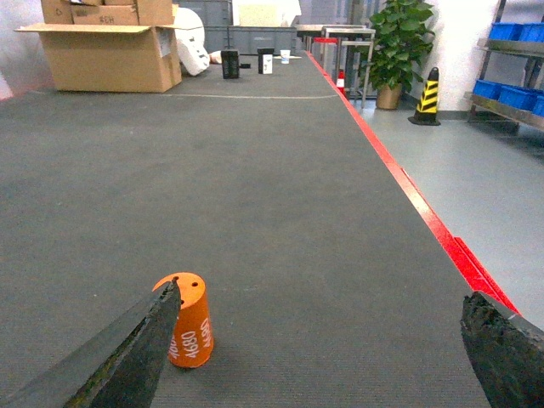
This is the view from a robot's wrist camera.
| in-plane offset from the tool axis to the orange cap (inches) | left 3.4 and down 7.1 |
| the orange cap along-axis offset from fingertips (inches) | 4.8 |
